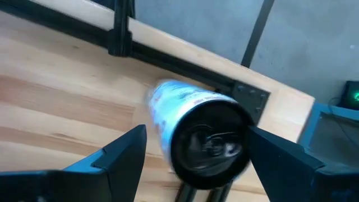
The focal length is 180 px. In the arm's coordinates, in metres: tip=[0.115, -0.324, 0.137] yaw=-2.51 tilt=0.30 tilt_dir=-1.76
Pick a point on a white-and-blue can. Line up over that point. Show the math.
White-and-blue can: pixel (202, 132)
Going straight down, the gripper lands at: (200, 132)
Gap right in the image ≈ 0.002 m
Gap up in the image ≈ 0.000 m
Image right, in the arm's axes = (cos(yaw), sin(yaw)) = (cos(-2.51), sin(-2.51)) = (-0.807, -0.590)
Image up, in the arm's axes = (-sin(yaw), cos(yaw)) = (0.590, -0.807)
Move = gap right * image right + gap up * image up = 0.002 * (-0.807, -0.590) + 0.000 * (0.590, -0.807) = (-0.002, -0.001) m
New position = tip + move = (0.115, -0.324) + (-0.002, -0.001) = (0.113, -0.325) m
Length of the move = sqrt((-0.002)^2 + (-0.001)^2) = 0.002 m
Lined up to begin with (within 0.02 m)? 0.002 < 0.02, so yes
